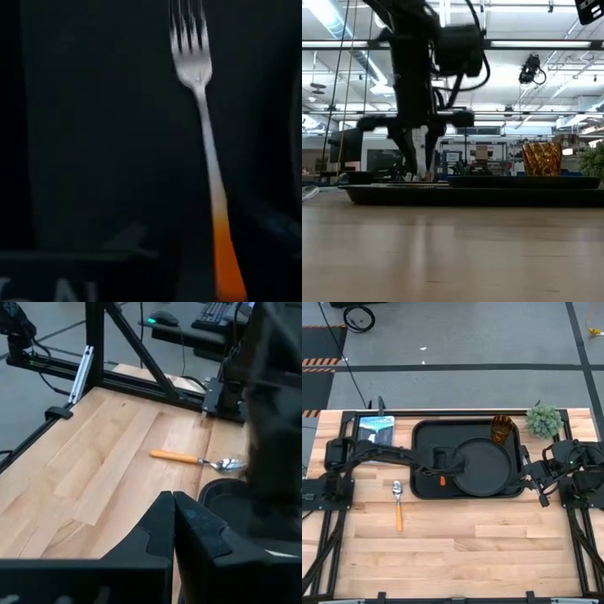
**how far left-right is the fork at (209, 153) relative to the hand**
4mm to the right

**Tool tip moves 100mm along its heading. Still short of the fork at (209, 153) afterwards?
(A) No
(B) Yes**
(A) No

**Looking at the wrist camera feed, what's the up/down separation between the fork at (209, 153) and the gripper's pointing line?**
3mm up

